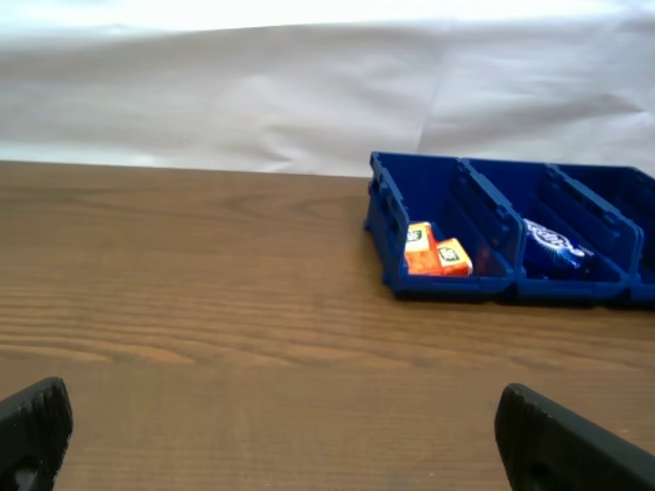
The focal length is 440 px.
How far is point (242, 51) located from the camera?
52.1cm

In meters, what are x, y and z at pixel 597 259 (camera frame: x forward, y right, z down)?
(0.419, 0.236, 0.013)

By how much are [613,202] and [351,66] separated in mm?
336

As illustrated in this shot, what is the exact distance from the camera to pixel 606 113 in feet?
2.036

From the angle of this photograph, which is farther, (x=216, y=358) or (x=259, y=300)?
(x=259, y=300)

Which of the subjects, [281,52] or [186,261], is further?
[281,52]

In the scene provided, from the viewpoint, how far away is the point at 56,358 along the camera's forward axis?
29.7 cm

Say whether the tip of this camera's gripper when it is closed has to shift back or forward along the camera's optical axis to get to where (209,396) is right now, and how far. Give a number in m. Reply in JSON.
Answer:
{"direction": "forward", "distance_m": 0.195}

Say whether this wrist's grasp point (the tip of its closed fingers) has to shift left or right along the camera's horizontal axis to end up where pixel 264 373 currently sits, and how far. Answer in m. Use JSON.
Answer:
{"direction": "left", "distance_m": 0.035}

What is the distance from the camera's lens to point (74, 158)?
565 mm

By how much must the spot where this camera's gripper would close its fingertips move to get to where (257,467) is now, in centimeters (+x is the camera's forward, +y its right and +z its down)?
(15.9, -3.0, 9.4)

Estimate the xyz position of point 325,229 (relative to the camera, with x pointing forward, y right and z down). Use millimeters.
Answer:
(498, -4, -17)

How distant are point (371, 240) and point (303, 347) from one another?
0.182m

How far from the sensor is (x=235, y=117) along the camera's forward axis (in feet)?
1.842

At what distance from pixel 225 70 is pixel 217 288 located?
0.292 m

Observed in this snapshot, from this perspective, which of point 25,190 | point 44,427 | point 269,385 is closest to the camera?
point 44,427

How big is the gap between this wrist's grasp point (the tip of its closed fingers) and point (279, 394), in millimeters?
217

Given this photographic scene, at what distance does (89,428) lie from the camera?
0.841 ft

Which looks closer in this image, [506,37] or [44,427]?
[44,427]

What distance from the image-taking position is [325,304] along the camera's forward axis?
388 mm

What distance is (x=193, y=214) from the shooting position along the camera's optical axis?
48.9 centimetres

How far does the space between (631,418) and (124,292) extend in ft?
1.288

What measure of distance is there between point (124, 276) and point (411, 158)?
0.321 m

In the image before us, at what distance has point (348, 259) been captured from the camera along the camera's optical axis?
0.452 metres

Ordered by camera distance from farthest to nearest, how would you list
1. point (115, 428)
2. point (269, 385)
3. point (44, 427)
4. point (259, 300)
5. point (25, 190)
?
point (25, 190) > point (259, 300) > point (269, 385) > point (115, 428) > point (44, 427)

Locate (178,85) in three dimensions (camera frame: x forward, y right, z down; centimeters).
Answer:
(53.3, -18.7, -20.0)

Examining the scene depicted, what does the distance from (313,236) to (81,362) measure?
0.862 feet
